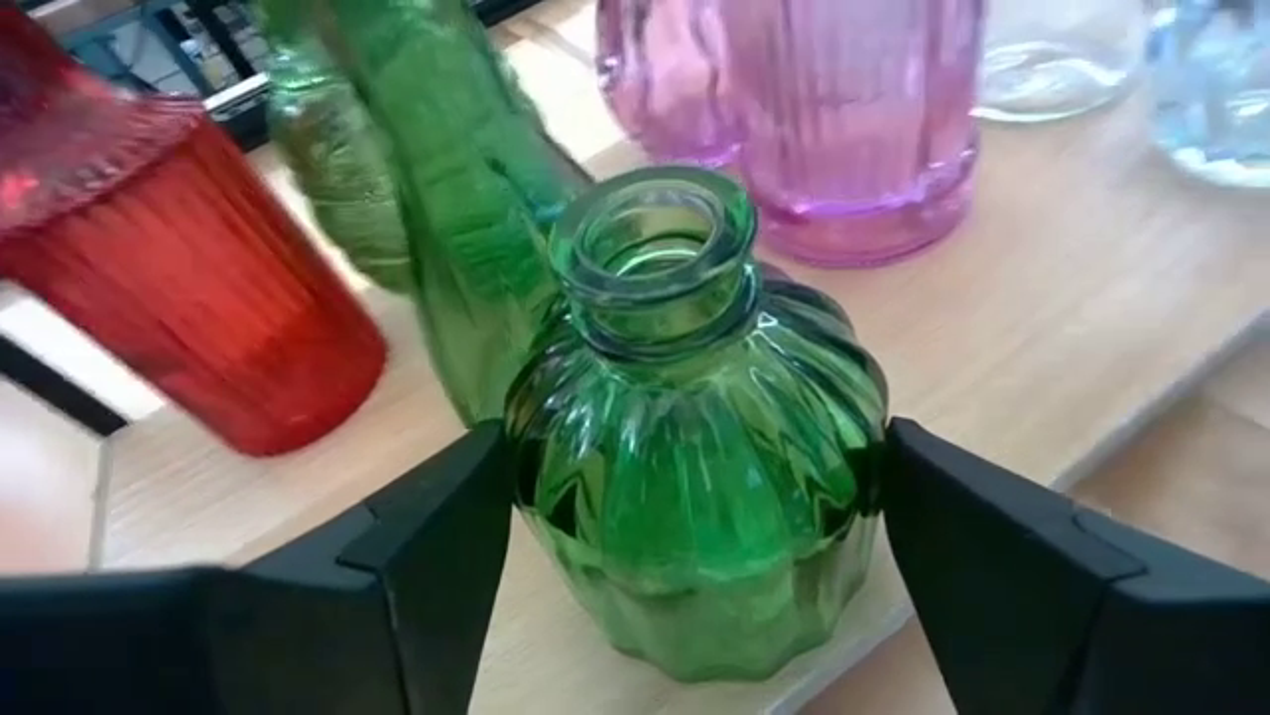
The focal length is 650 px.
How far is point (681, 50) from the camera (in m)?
0.200
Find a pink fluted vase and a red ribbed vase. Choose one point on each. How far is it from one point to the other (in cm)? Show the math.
Pink fluted vase: at (814, 120), depth: about 15.9 cm
Red ribbed vase: at (189, 279), depth: about 15.5 cm
Gap across the image: about 15.8 cm
Depth gap = 15.9 - 15.5 = 0.4 cm
Total distance = sqrt(gap across the image^2 + depth gap^2) = sqrt(15.8^2 + 0.4^2) = 15.8 cm
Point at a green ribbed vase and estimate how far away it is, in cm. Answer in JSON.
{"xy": [693, 487], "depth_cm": 8.9}
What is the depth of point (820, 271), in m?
0.185
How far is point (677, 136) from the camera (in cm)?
22.2
